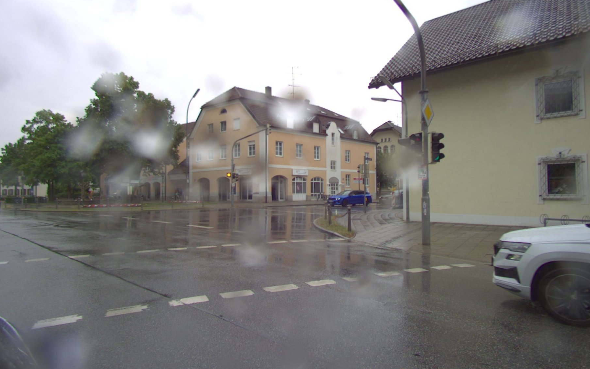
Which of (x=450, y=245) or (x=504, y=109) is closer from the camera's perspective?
(x=504, y=109)

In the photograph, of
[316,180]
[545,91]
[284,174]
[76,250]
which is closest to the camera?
[76,250]

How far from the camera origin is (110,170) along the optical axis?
31.4 metres

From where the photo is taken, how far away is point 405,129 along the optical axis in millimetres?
14646

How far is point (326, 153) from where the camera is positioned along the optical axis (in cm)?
4100

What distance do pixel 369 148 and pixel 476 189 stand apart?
115 feet

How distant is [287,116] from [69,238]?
29.2 meters

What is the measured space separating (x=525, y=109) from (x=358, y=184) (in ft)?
110

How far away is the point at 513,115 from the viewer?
39.7 ft

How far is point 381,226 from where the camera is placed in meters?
13.4

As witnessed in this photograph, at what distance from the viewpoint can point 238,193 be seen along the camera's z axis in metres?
36.6

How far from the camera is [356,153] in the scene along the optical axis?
45.2m

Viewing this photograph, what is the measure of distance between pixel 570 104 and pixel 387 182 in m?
38.2

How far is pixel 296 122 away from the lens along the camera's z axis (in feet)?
130

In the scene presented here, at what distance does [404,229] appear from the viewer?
39.9 feet

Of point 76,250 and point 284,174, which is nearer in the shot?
point 76,250

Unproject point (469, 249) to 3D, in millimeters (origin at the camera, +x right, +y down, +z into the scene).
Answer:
(6746, 2439, 12981)

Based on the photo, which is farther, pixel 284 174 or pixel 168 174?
pixel 168 174

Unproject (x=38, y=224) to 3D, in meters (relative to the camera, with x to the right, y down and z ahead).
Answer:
(-11.39, 1.72, 14.11)

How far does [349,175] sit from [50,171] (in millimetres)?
39324

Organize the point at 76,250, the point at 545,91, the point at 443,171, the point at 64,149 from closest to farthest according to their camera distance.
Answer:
the point at 76,250, the point at 545,91, the point at 443,171, the point at 64,149

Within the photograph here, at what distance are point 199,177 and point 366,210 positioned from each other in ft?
82.7

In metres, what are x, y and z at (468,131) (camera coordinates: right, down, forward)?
(6.79, -2.03, 13.05)
